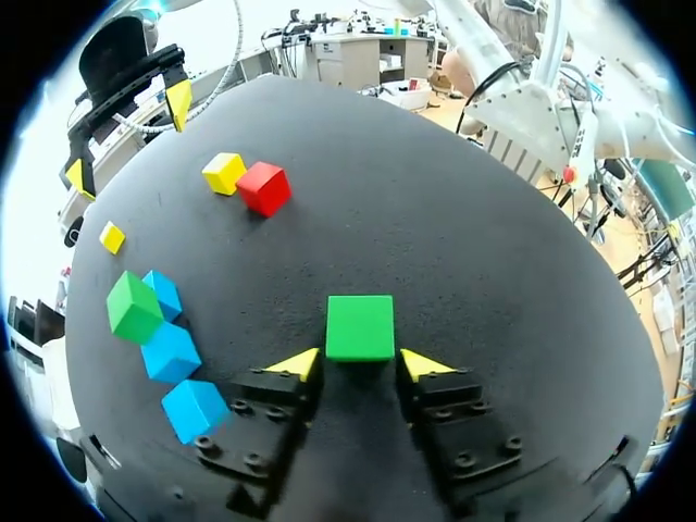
Q: Putting the green cube at 359,320 into the spot the yellow cube at 225,168 currently occupies means moving it which way in the image, left or right?
A: Left.
Q: To hold on to the blue cube at 194,407 for as long as possible while panning, which way should the camera go, left or right?
A: Left.
Q: Drawing a vertical divider line midway between the yellow cube at 225,168 and the green cube at 359,320, which side of it is the green cube at 359,320 on, right or left?
A: Right.
Q: If an object sitting exactly at the photo's centre swapped places with the blue cube at 194,407, which way would the blue cube at 194,407 move, right or left?
A: Right.
Q: If a horizontal line swept up the image from its bottom edge, which would it touch first, the yellow cube at 225,168 or the green cube at 359,320?
A: The green cube.
